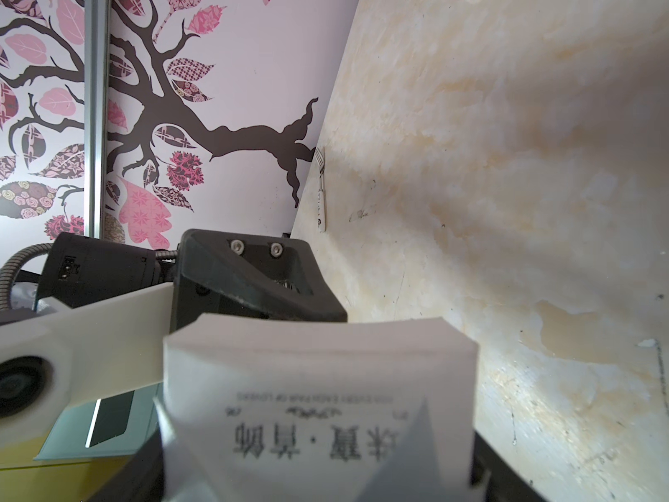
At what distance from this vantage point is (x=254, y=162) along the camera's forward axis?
0.660 m

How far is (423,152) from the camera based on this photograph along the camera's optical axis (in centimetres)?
30.7

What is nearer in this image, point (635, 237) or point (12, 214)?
point (635, 237)

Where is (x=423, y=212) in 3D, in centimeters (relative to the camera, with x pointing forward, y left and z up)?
(29.4, -9.0, 3.7)

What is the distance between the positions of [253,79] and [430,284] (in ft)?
1.824

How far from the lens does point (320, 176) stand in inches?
22.53

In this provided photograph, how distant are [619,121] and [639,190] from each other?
0.131 feet

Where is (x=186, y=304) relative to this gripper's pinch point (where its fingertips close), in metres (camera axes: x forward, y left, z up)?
(0.037, 0.067, 0.023)

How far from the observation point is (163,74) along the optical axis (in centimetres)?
52.9

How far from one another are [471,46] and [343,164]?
251mm

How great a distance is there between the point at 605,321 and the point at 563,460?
0.076 metres

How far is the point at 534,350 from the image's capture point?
0.187 meters

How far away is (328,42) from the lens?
59.8 cm

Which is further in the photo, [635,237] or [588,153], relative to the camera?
[588,153]

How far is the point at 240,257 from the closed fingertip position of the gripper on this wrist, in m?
0.066

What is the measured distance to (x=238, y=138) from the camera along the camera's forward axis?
62.5 centimetres

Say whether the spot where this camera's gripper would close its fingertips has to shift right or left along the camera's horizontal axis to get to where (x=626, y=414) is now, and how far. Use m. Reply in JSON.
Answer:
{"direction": "right", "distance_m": 0.147}

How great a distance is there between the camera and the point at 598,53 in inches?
7.04

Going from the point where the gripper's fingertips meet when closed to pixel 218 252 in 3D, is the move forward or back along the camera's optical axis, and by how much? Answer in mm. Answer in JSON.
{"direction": "forward", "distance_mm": 27}

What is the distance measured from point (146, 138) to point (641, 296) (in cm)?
73.2

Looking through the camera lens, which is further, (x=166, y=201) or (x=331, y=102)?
(x=166, y=201)

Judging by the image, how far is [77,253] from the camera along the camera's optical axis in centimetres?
16.6

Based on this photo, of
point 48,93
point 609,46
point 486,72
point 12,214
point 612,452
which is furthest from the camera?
point 12,214

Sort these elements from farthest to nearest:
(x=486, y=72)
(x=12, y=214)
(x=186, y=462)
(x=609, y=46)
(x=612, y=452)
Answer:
(x=12, y=214), (x=486, y=72), (x=609, y=46), (x=612, y=452), (x=186, y=462)

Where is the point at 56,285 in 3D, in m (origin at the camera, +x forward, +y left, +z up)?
(0.158, 0.167, -0.020)

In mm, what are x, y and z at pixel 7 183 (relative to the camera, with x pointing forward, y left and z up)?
(512, 656, 126)

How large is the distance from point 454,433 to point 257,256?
10.9 centimetres
